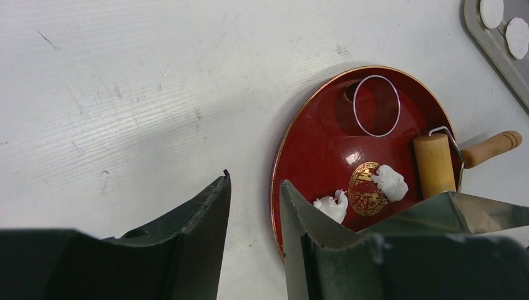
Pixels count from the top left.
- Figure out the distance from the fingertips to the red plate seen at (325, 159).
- 0.189 metres
